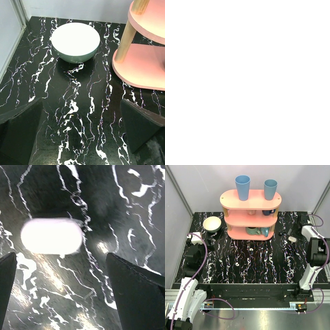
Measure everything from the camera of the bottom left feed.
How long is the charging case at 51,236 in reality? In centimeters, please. 6.8 centimeters
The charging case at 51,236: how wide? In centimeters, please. 4.1 centimeters
